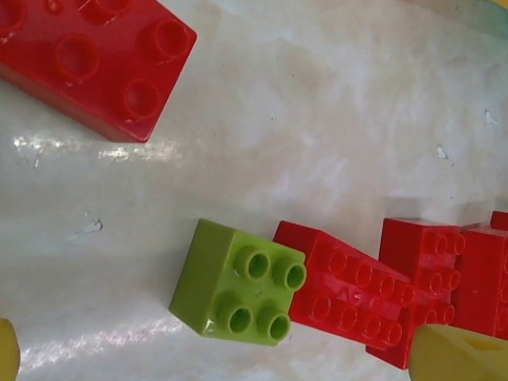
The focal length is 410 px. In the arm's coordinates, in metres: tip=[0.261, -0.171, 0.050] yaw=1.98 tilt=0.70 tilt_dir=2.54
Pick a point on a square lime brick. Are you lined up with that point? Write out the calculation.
Square lime brick: at (239, 282)
Going straight down, the gripper lands at: (141, 295)
Error right in the image ≈ 0.022 m
Error up in the image ≈ 0.005 m
Image right, in the arm's axes = (cos(yaw), sin(yaw)) = (cos(1.98), sin(1.98)) = (-0.398, 0.917)
Image up, in the arm's axes = (-sin(yaw), cos(yaw)) = (-0.917, -0.398)
Move = error right × image right + error up × image up = 0.022 × (-0.398, 0.917) + 0.005 × (-0.917, -0.398) = (-0.013, 0.018) m
Goal = tip + move = (0.261, -0.171) + (-0.013, 0.018) = (0.248, -0.153) m
Length of the move = √((-0.013)² + 0.018²) = 0.022 m
Lined up (within 0.02 m)? 0.022 ≥ 0.02, so no
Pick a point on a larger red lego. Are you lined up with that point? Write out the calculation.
Larger red lego: at (351, 298)
Going straight down, the gripper lands at: (141, 295)
Error right in the image ≈ 0.071 m
Error up in the image ≈ -0.010 m
Image right, in the arm's axes = (cos(yaw), sin(yaw)) = (cos(1.98), sin(1.98)) = (-0.398, 0.917)
Image up, in the arm's axes = (-sin(yaw), cos(yaw)) = (-0.917, -0.398)
Move = error right × image right + error up × image up = 0.071 × (-0.398, 0.917) + (-0.010) × (-0.917, -0.398) = (-0.019, 0.069) m
Goal = tip + move = (0.261, -0.171) + (-0.019, 0.069) = (0.242, -0.102) m
Length of the move = √((-0.019)² + 0.069²) = 0.072 m
Lined up (within 0.02 m)? 0.072 ≥ 0.02, so no
